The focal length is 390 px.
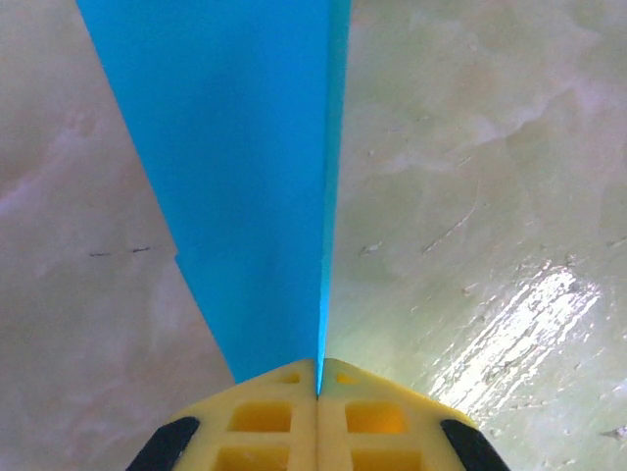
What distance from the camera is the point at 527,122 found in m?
0.11

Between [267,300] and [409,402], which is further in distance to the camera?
[267,300]

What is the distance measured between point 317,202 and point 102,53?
0.08 m

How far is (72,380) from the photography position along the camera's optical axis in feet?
0.35

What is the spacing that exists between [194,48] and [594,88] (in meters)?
0.11

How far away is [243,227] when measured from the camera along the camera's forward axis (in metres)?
0.10

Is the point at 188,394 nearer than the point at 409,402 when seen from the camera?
No

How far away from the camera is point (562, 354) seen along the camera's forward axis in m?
0.10

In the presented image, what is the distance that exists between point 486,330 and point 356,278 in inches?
1.48

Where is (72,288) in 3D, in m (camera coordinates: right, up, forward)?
(-0.069, -0.015, 0.110)

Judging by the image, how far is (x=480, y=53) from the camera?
0.355ft

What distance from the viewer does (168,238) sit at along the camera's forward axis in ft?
0.36

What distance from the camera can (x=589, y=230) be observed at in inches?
4.08

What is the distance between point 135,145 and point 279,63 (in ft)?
0.16

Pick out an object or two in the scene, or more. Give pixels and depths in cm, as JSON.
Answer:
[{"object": "paper", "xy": [245, 166], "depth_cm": 10.5}]

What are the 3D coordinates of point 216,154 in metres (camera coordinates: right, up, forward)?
(-0.027, 0.022, 0.106)

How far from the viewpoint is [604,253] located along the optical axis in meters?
0.10
